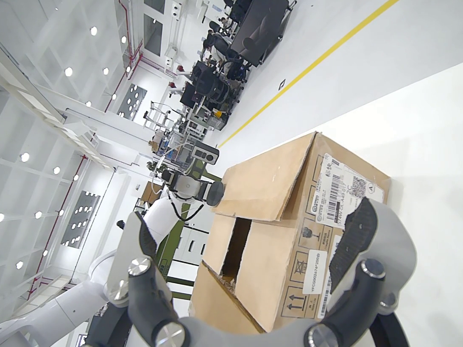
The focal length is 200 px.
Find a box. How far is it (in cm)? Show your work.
Location: (275, 234)
Opposite edges: (241, 305), (331, 140)
Apparent size = sqrt((331 - 241)^2 + (305 - 140)^2) = 188 px
Real size ≈ 23.4 cm
Distance from the camera = focal length * real size / apparent size = 200 * 23.4 / 188 = 24.9 cm
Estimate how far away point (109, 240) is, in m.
5.486
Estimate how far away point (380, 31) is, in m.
1.315
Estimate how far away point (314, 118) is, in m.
1.640
